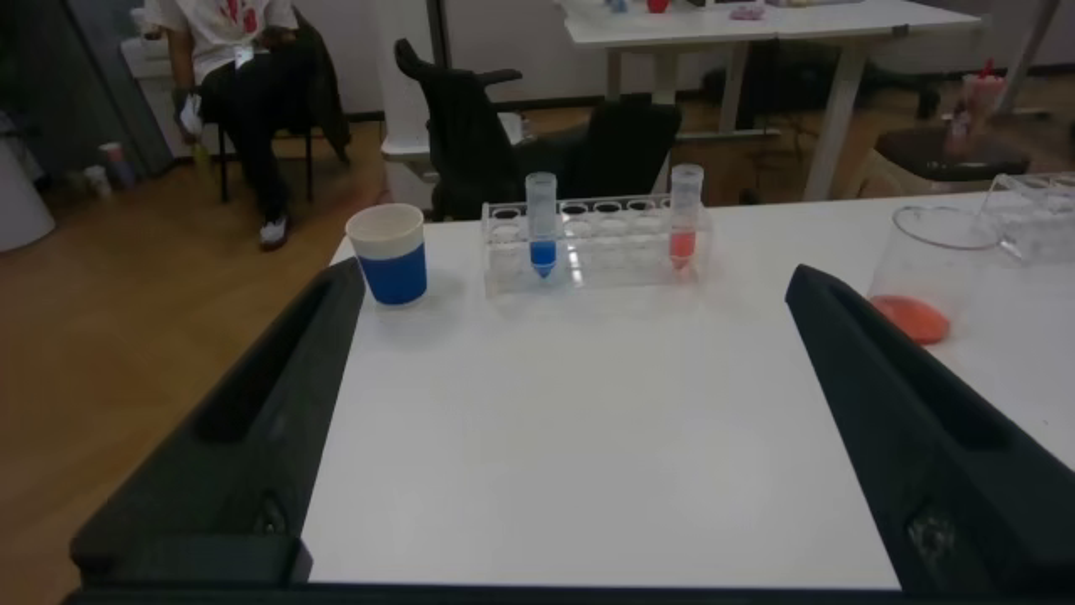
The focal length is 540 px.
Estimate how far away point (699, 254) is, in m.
0.607
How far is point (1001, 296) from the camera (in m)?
0.533
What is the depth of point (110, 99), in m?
2.550
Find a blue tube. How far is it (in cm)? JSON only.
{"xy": [541, 219], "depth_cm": 53.4}
